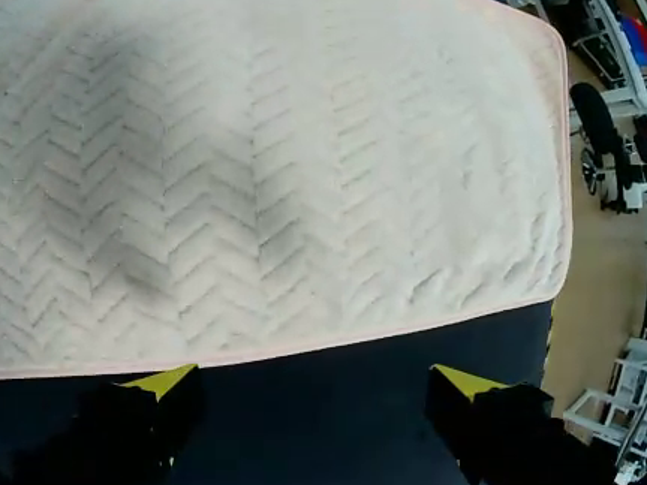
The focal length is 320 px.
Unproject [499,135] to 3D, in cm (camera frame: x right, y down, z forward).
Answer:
(15.4, -9.6, 23.5)

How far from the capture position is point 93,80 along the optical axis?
135mm

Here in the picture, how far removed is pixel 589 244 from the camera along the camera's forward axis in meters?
1.54

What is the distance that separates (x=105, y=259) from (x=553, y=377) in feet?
7.08

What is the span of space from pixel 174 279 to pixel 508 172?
10.51 inches

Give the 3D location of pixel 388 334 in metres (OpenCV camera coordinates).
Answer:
(0.043, 0.060, 0.198)

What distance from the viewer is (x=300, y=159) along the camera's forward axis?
17.7 cm

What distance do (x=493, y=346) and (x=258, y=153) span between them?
0.25 meters

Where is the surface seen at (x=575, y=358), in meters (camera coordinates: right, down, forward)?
(1.736, 0.751, 1.532)

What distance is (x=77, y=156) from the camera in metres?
0.13

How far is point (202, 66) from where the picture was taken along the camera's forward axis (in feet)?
0.52

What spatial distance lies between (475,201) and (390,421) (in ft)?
0.59

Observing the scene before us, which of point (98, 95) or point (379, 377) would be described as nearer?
point (98, 95)

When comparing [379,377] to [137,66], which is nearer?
[137,66]

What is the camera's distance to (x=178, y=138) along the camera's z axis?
6.09 inches

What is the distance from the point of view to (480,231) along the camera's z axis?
224 mm

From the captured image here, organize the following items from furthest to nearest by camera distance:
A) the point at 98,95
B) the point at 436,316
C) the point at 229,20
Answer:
the point at 436,316, the point at 229,20, the point at 98,95

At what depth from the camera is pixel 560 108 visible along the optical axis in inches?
10.23

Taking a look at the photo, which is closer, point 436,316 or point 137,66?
point 137,66

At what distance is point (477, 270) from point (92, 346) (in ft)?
0.88

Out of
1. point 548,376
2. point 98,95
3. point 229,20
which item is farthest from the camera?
point 548,376

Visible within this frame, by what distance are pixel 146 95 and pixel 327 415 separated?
0.23 metres

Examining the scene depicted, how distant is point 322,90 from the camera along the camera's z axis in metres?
0.18
